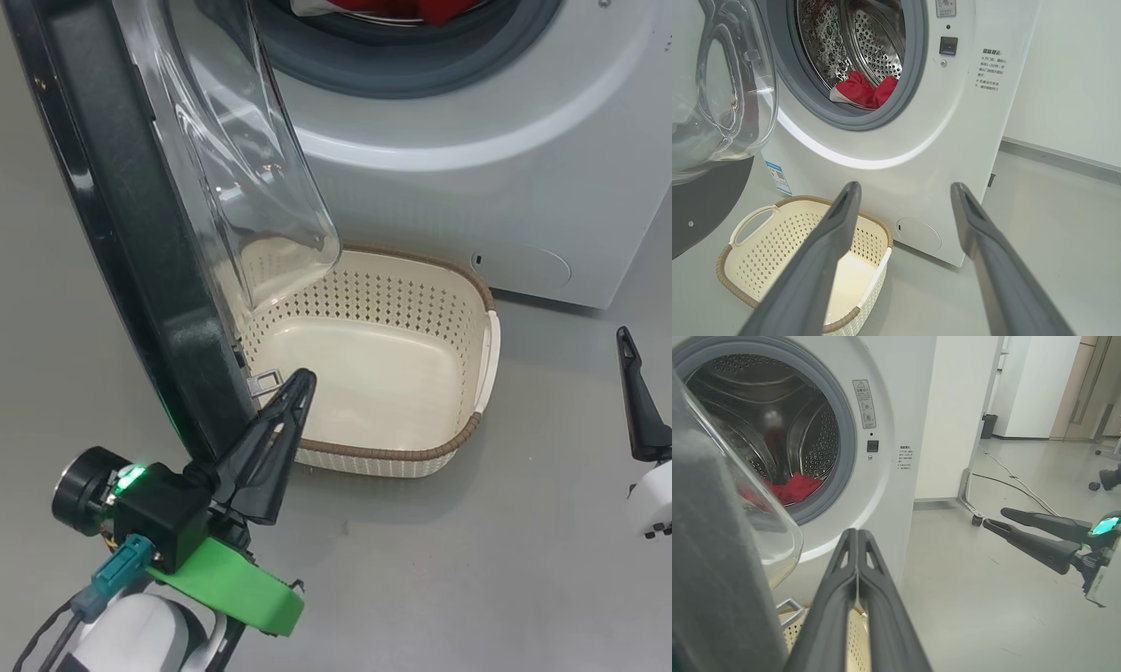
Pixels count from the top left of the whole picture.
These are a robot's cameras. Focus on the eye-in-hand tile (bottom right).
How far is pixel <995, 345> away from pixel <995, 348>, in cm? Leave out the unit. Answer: 1.0
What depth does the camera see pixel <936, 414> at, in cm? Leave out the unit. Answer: 103.5
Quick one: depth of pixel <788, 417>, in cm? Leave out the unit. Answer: 60.4
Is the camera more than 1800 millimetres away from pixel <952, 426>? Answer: no
